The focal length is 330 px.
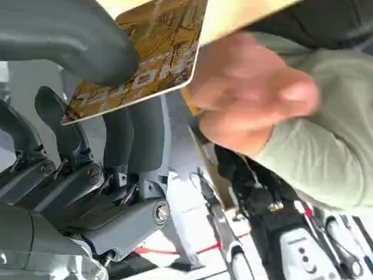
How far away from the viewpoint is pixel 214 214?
1964 millimetres

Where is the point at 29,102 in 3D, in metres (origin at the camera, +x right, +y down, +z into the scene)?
(-0.634, -0.153, 1.264)

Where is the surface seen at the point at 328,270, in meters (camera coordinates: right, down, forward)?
(0.688, 0.639, 1.704)

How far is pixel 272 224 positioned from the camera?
5.994 ft

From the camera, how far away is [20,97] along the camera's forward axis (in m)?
1.261

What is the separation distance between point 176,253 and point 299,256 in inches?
65.97

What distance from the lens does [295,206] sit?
1.894 metres

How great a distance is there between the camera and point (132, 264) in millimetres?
1066

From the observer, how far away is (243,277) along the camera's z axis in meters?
1.704

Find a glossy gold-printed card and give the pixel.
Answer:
(147,54)

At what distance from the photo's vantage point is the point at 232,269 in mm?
1743

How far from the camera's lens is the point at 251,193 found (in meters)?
1.926

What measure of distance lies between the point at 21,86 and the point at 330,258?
1.718 meters
